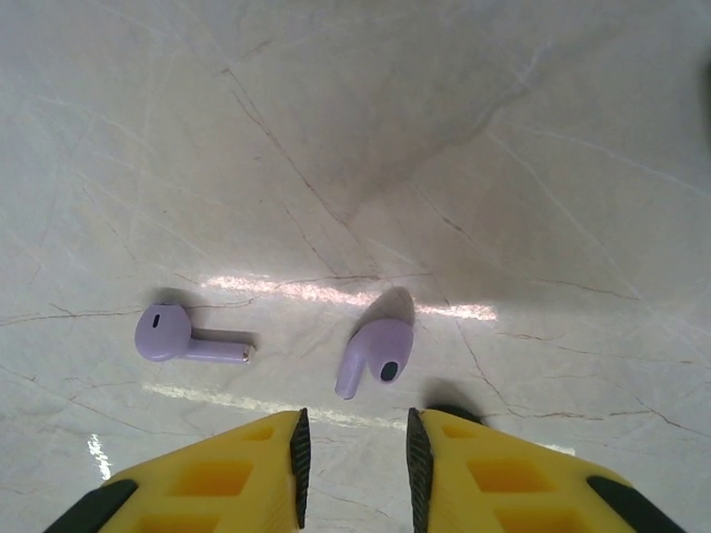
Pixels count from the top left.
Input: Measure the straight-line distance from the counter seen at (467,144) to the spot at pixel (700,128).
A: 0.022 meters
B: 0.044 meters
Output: B: 0.044 meters
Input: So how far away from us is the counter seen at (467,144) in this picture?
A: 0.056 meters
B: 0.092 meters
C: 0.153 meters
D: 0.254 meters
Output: B: 0.092 meters
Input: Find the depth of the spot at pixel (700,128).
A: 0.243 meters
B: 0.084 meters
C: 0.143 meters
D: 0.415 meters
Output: B: 0.084 meters
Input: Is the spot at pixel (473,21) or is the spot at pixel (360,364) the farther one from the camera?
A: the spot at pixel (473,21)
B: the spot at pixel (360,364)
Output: B: the spot at pixel (360,364)
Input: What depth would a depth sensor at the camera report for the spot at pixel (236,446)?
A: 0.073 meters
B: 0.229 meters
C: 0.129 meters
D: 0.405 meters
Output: A: 0.073 meters
